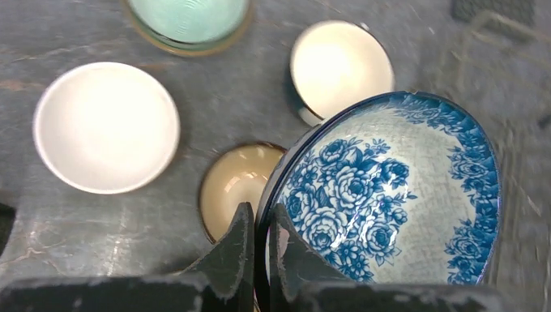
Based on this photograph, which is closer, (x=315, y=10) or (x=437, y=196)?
(x=437, y=196)

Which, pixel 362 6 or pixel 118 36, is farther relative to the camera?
pixel 362 6

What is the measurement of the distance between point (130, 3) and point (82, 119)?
0.355ft

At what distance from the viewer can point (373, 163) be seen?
0.565 feet

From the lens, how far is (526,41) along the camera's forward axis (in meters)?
0.508

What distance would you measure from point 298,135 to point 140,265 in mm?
217

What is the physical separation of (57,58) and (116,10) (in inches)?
3.15

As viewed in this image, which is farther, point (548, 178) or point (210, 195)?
point (548, 178)

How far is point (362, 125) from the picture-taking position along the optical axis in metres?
0.159

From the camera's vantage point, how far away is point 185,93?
0.378 meters

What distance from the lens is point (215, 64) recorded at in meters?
0.392

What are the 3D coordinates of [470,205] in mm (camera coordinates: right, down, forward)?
(93, 24, 167)

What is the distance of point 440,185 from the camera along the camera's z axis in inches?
6.82

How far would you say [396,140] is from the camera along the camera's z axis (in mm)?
167

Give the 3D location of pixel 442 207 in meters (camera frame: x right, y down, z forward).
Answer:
(0.083, 0.026, 0.174)

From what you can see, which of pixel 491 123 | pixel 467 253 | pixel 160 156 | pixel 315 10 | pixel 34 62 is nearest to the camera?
pixel 467 253

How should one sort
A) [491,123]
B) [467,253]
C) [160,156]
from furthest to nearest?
[491,123] > [160,156] > [467,253]

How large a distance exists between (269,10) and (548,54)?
41.4 centimetres

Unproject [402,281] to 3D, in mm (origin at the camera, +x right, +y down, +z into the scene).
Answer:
(65, 64, 177)

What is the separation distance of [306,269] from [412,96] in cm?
9.1

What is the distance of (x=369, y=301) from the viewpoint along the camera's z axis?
33mm

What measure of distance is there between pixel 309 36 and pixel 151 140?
184 millimetres

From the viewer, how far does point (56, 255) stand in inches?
12.74
